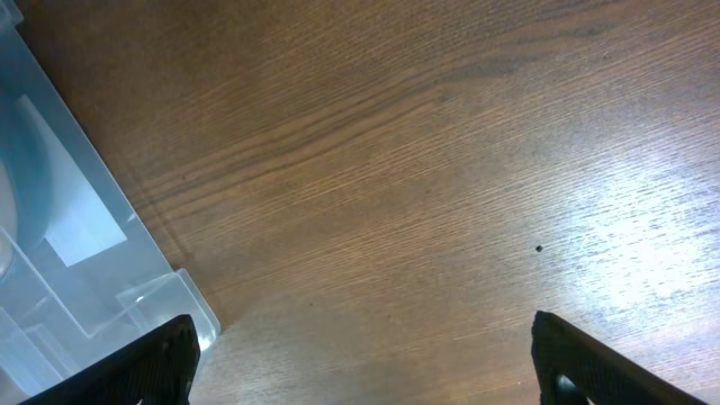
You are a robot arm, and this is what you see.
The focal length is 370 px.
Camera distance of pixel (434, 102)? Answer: 23.6 cm
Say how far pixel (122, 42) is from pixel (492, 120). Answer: 25.4 cm
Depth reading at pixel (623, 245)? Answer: 25.2 cm
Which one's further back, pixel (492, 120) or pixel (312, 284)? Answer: pixel (312, 284)
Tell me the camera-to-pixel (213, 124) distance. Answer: 25.7 cm
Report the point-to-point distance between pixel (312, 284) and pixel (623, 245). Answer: 22.8 cm
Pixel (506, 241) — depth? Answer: 26.1 cm
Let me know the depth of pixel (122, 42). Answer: 24.6 cm
